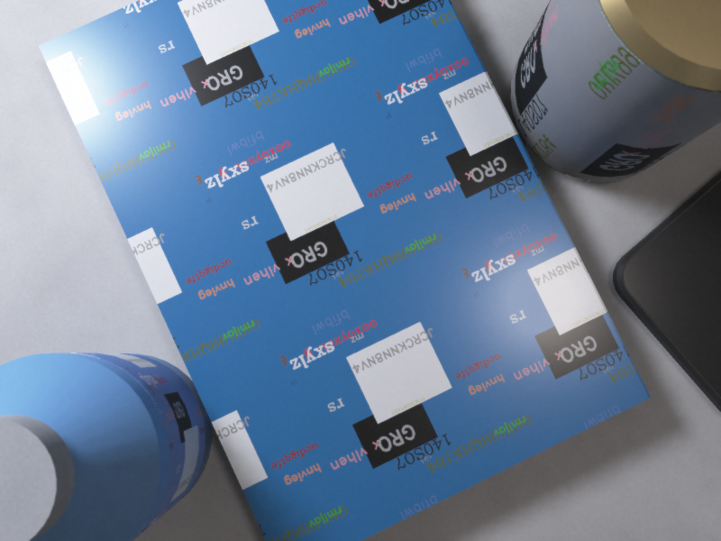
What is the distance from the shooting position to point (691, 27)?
0.709ft

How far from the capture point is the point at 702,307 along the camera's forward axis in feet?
1.063

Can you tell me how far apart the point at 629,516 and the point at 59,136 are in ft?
0.832

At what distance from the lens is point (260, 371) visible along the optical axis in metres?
0.309

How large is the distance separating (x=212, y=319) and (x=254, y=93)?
0.082 m

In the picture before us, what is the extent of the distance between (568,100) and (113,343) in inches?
7.18

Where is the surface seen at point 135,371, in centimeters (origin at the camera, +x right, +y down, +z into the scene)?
(-6.6, 3.0, 26.1)

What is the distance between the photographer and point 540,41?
0.926ft

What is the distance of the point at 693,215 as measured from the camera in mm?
327

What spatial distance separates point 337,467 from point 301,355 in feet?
0.132

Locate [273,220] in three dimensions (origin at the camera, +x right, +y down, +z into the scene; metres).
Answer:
(-0.031, -0.018, 0.314)

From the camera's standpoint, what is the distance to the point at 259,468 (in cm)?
30.6

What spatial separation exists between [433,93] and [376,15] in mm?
35

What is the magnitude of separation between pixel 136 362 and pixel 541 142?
15.9 centimetres

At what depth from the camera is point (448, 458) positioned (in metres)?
0.307

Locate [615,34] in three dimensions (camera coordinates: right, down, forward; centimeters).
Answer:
(6.3, -5.8, 22.1)

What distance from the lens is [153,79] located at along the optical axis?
1.044 feet

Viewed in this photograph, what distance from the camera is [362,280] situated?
312mm
